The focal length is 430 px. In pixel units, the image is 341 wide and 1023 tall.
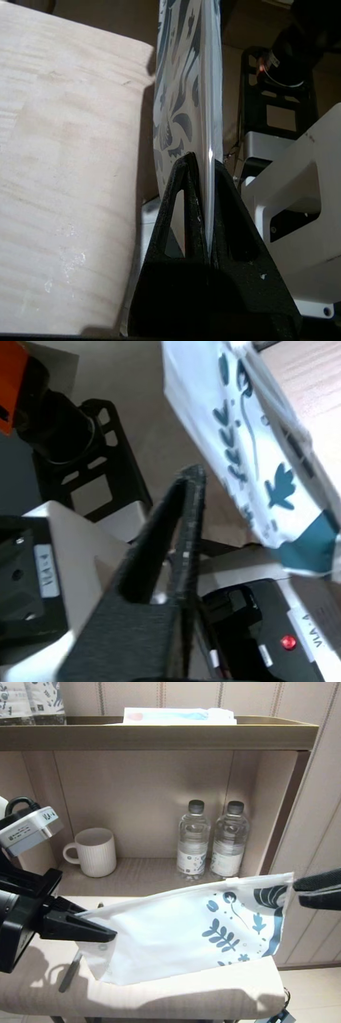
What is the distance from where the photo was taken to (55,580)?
30.9 centimetres

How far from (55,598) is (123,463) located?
37.0 cm

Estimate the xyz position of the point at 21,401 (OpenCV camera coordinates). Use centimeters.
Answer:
(-18.1, -13.8, 56.6)

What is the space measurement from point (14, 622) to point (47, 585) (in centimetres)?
3.1

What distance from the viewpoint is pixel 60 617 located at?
29.5cm

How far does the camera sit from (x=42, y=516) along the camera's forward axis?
0.339m

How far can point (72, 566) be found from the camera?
334mm

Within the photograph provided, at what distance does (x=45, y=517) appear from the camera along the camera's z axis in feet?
1.113

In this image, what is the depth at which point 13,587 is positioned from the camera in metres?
0.303

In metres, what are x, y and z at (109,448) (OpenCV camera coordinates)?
(-0.089, -0.097, 0.674)

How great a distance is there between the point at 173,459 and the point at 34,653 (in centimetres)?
118.3

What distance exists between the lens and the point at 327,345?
385mm

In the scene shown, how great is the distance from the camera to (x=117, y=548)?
43.8 centimetres

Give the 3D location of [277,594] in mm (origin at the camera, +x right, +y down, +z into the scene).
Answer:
(215, 164, 841)

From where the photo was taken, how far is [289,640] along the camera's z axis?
2.625 feet

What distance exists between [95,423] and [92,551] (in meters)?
0.352

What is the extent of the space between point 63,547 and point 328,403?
251mm
